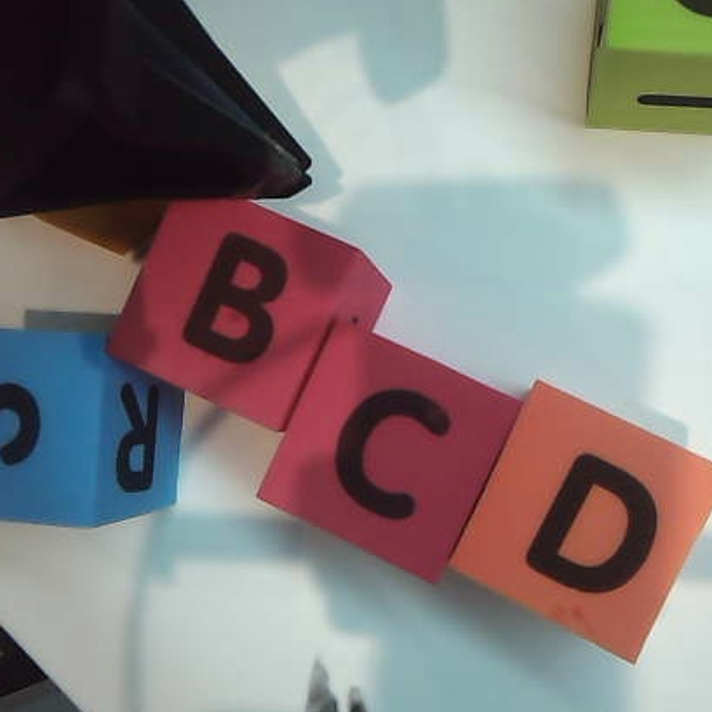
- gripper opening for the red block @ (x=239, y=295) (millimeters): 50
